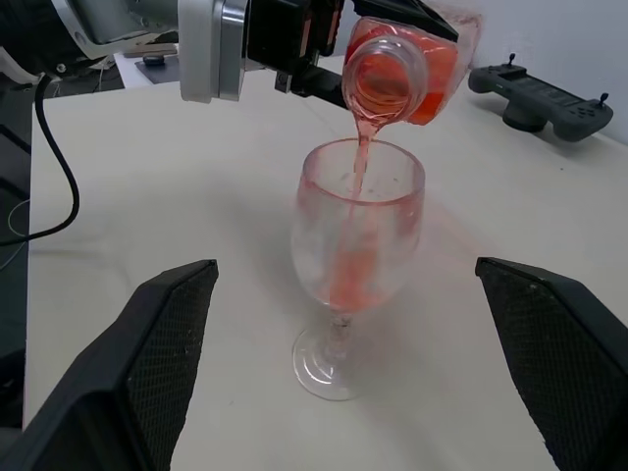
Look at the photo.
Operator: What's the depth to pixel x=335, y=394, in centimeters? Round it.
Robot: 28 centimeters
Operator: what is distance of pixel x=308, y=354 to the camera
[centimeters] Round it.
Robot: 30 centimeters
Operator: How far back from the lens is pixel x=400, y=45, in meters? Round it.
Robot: 0.20 meters
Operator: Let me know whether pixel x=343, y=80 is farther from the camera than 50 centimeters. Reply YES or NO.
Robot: NO
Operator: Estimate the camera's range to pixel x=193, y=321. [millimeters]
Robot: 84 millimeters
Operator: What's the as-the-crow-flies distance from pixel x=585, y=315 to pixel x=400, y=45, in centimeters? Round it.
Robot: 18 centimeters
